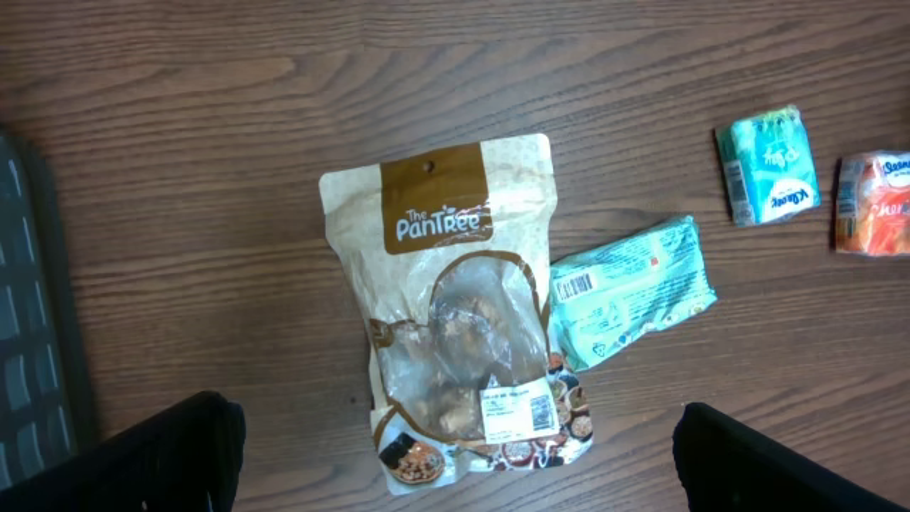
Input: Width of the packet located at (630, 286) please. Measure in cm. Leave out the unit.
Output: 6.6
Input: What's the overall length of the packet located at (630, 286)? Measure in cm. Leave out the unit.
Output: 10.7
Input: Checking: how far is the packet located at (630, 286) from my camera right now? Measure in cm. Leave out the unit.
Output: 32.0
